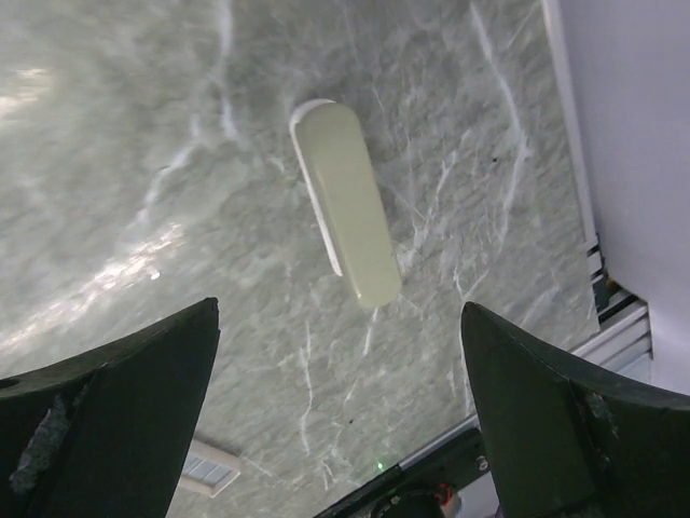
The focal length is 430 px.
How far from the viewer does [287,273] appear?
0.258 meters

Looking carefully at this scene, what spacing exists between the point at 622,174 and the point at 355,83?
0.218 meters

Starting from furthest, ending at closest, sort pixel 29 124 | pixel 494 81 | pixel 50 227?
1. pixel 494 81
2. pixel 50 227
3. pixel 29 124

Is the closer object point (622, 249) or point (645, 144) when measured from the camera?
point (645, 144)

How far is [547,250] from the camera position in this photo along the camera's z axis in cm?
32.3

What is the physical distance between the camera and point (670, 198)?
29.0cm

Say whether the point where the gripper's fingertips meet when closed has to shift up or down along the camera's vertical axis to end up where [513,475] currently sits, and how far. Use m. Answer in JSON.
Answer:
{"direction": "down", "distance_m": 0.033}

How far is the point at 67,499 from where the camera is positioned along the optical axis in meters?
0.074

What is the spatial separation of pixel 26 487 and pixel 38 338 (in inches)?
7.84

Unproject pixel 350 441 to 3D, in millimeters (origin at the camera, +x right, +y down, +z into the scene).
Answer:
(-2, 154, 351)

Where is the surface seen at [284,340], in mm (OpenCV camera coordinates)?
(-45, 55, 280)

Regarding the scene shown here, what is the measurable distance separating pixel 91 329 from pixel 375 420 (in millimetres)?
221

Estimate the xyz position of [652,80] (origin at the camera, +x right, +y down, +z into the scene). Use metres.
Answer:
(0.180, -0.105, 0.251)

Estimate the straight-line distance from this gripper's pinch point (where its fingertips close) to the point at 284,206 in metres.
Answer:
0.105

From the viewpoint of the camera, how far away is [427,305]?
12.13 inches

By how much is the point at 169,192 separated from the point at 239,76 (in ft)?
0.221

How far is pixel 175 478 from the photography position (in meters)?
0.114

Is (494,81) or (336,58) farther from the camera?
(494,81)

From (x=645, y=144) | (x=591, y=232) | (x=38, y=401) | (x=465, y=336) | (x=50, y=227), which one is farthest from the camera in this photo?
(x=591, y=232)

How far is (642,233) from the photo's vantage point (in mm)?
336

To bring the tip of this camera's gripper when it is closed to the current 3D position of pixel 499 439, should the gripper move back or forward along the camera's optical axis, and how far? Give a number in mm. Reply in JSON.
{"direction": "back", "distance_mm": 41}

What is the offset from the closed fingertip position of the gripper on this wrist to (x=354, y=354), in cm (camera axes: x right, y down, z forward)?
(0.6, 5.2, 15.7)

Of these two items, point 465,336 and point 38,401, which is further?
point 465,336

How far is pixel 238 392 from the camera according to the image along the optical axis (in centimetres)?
28.8

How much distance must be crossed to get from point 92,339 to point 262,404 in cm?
11.9

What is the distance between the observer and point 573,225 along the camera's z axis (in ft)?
1.049

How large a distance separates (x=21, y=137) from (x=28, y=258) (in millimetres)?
60
